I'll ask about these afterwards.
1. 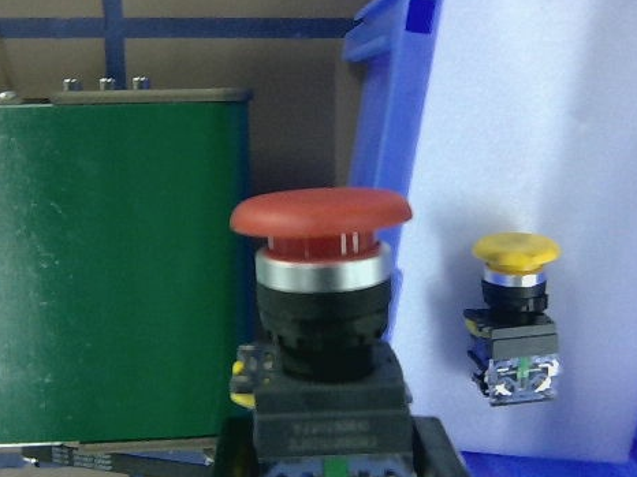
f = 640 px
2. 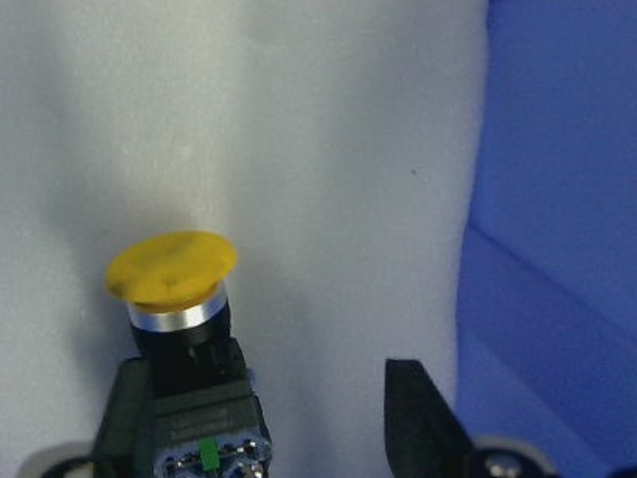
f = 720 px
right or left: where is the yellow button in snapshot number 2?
left
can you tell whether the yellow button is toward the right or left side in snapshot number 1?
right
